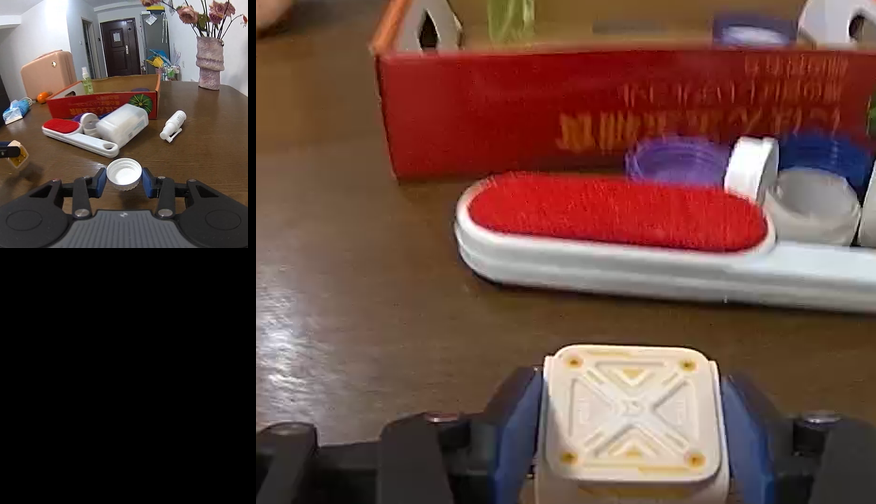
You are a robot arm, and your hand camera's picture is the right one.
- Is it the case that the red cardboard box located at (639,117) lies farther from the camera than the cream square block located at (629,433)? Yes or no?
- Yes.
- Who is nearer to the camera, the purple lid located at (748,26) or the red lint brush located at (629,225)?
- The red lint brush.
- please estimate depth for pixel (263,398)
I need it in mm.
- 240 millimeters.
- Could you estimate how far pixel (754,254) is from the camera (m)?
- 0.270 meters.
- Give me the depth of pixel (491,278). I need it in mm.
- 296 millimeters.
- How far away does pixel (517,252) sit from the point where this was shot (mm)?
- 275 millimeters.
